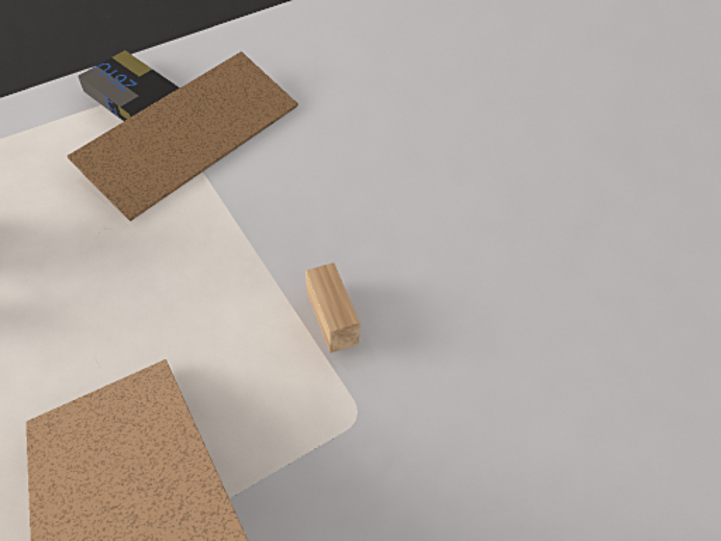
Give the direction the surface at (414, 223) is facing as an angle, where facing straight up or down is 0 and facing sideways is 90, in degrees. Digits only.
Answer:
0
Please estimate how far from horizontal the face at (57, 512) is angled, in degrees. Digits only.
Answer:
30
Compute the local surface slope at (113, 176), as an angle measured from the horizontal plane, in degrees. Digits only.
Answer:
16
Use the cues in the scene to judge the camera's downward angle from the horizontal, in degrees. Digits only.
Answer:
54
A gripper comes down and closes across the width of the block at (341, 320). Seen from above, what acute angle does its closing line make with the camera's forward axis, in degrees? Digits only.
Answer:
70
